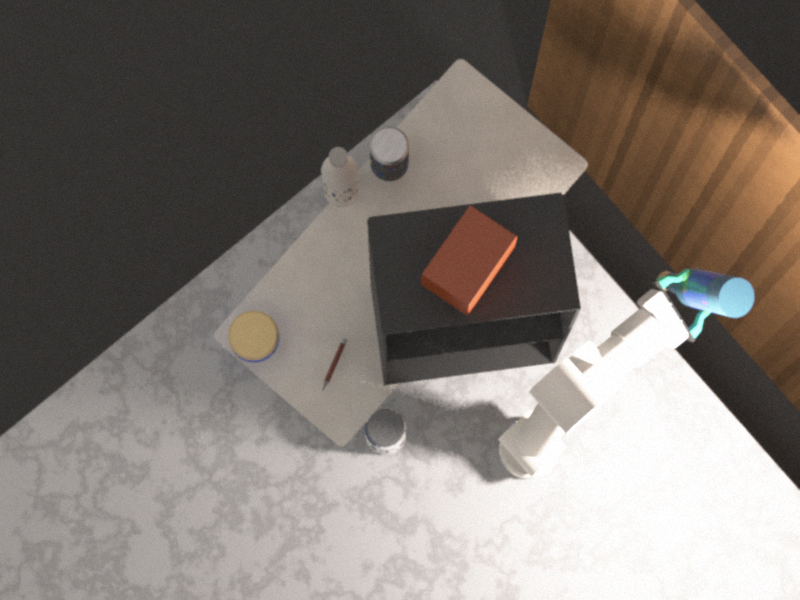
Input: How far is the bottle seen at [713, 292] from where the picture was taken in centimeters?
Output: 314 centimetres
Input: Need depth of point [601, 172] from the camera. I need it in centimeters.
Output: 435 centimetres
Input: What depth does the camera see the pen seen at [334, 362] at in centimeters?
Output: 353 centimetres
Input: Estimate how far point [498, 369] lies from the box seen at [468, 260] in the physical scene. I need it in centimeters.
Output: 58 centimetres
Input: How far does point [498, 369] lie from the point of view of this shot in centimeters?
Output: 353 centimetres
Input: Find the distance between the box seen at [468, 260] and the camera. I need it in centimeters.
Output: 299 centimetres
